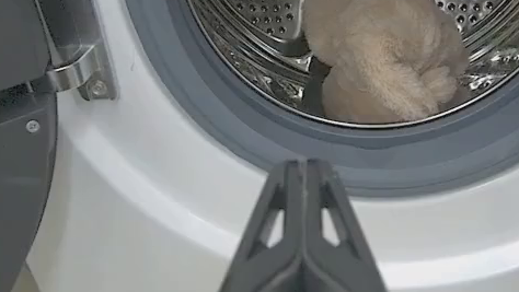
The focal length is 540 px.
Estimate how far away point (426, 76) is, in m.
0.483
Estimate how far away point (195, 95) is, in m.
0.382
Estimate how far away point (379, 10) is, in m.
0.501
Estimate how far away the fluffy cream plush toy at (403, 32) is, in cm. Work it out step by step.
Actual size ≈ 13.5 cm
Endpoints: (315, 55), (452, 20)
Size in the image = √((452 - 315)² + (55 - 20)²) = 141 px
Distance = focal length × actual size / size in the image = 540 × 13.5 / 141 = 51.7 cm
